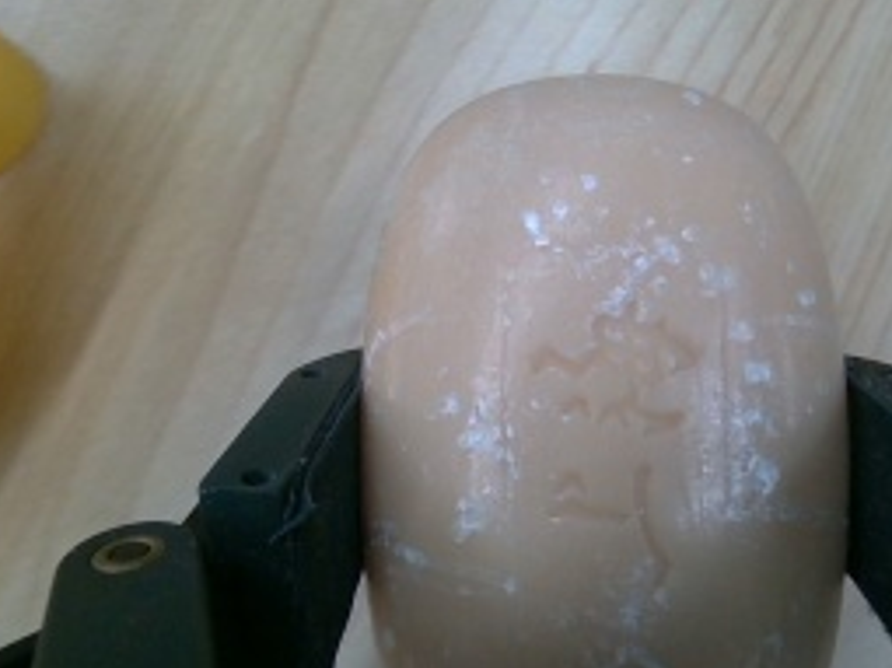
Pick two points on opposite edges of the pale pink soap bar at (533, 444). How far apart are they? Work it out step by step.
Physical size ≈ 5.0 cm
Edge pixels: (365, 444), (844, 444)
Size in the image = 844 - 365 = 479 px
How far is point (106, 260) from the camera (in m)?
0.129
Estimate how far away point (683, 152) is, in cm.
7.7
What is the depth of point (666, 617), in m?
0.070
